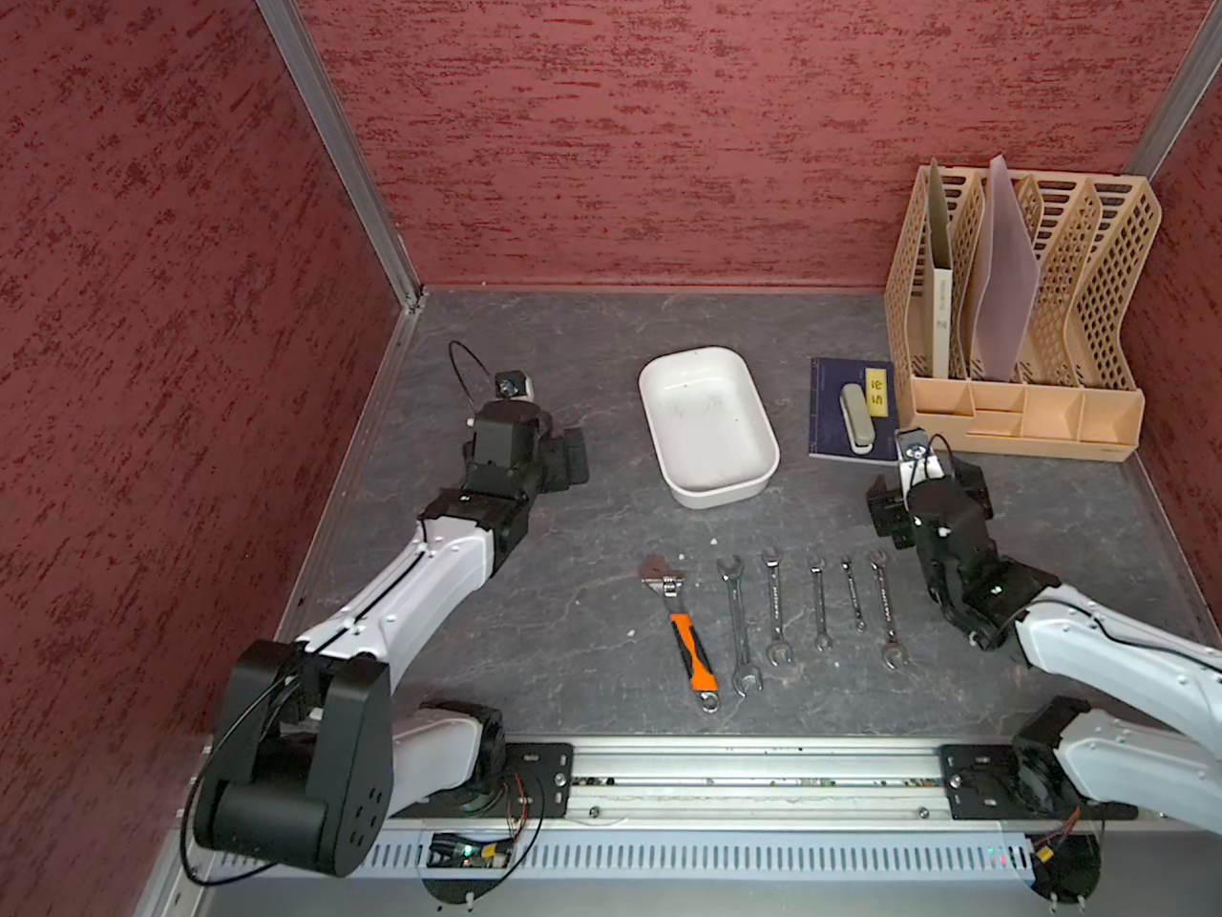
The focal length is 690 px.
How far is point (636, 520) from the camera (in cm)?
95.7
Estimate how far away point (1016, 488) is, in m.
0.995
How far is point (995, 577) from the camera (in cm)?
66.6
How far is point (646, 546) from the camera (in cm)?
93.2
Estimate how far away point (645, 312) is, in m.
1.205
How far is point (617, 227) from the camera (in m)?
1.164
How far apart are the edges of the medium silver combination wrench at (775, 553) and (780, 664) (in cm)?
13.6
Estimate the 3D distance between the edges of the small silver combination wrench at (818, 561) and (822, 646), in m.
0.103
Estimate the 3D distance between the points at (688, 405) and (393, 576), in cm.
59.7
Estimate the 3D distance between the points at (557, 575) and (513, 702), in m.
0.156
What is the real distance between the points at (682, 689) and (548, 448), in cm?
32.6
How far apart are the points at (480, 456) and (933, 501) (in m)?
0.444
